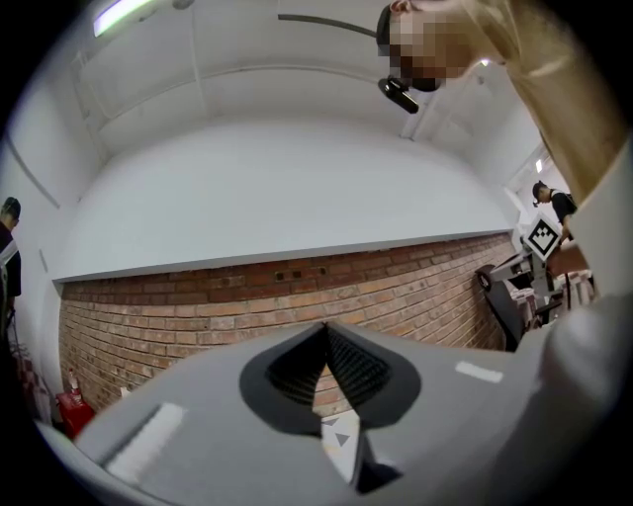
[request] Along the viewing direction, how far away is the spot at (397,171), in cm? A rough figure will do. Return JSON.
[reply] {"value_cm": 90}
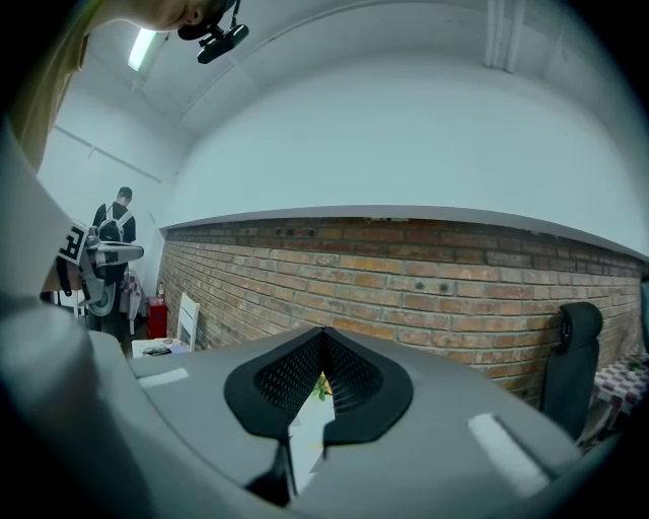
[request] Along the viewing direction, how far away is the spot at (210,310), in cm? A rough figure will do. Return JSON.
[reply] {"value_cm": 84}
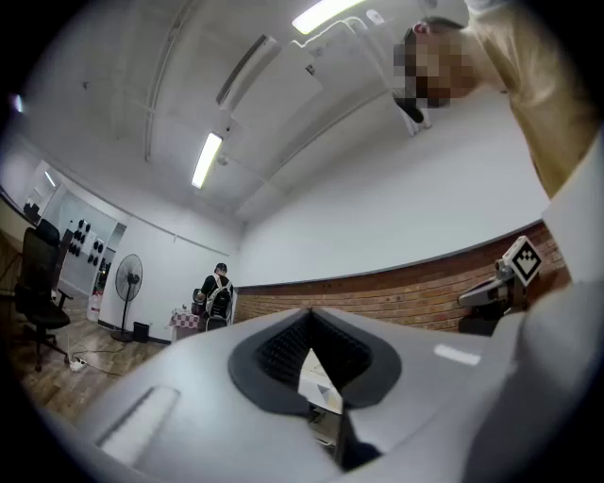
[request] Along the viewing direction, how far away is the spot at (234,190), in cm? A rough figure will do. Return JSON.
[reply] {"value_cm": 267}
